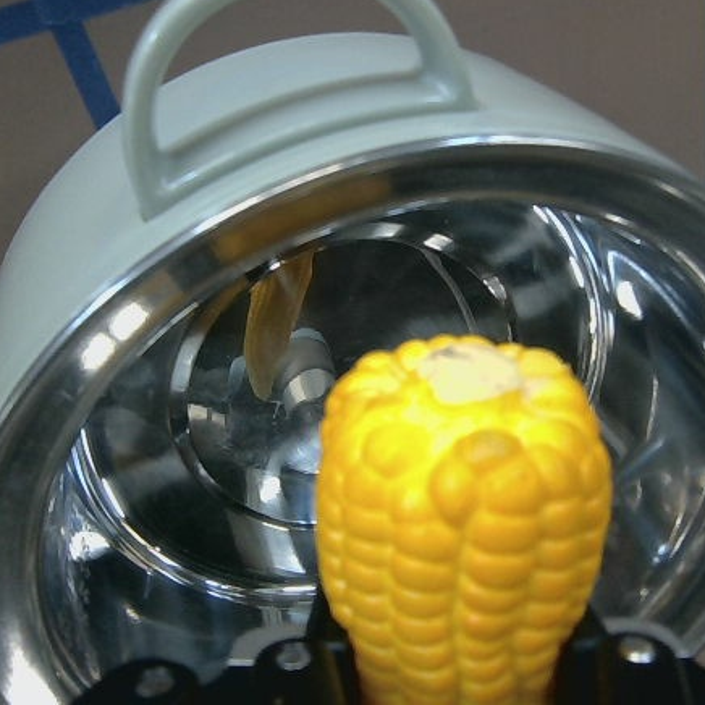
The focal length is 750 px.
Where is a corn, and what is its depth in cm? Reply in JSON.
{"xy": [466, 474], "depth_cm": 10.2}
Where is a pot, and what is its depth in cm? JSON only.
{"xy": [133, 511], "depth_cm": 26.6}
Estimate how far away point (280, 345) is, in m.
0.270
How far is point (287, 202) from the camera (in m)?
0.149
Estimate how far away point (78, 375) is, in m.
0.152
